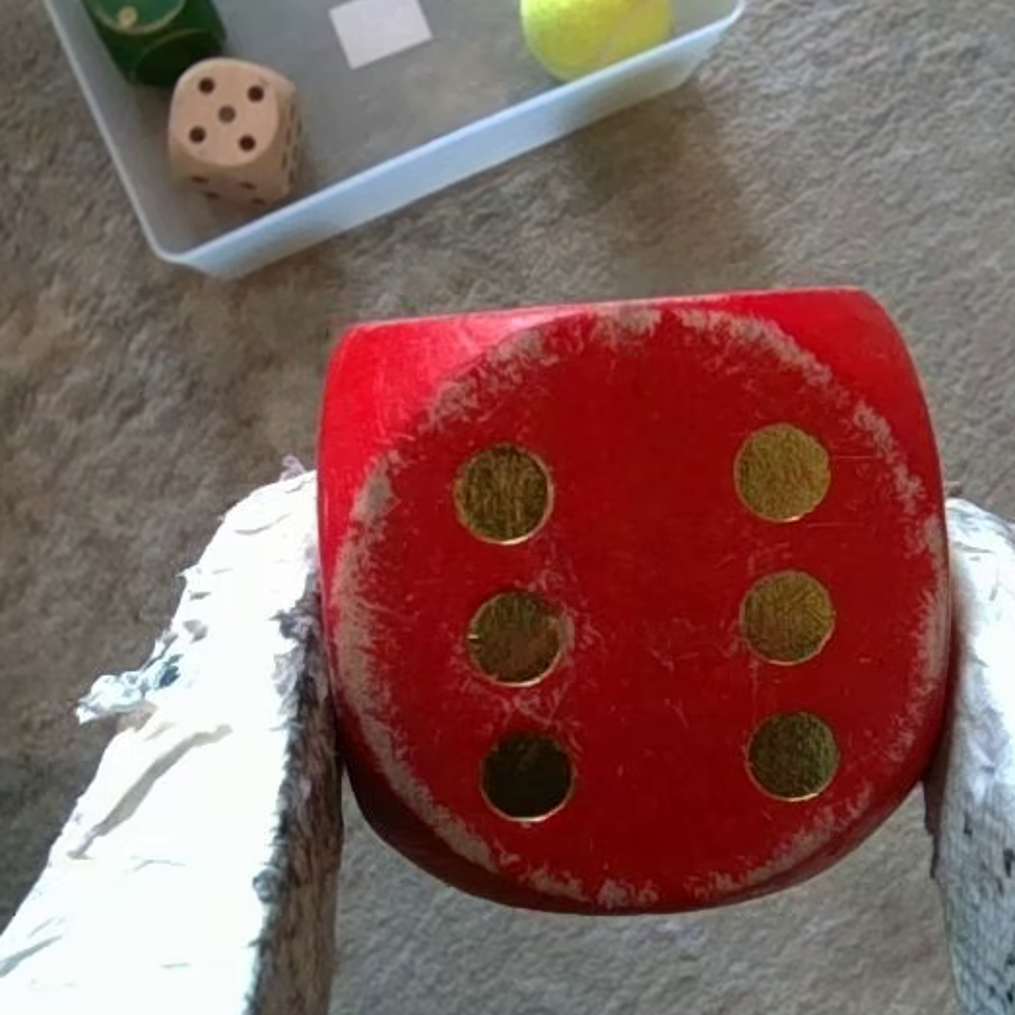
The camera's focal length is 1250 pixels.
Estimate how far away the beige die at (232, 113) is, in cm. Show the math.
Physical size ≈ 5.9 cm
Endpoints: (232, 59), (232, 198)
Size in the image = 198 - 59 = 139 px
Depth = focal length × physical size / size in the image = 1250 × 5.9 / 139 = 53.1 cm
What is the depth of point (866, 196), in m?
0.592
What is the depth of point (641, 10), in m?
0.539
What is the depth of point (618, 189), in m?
0.592
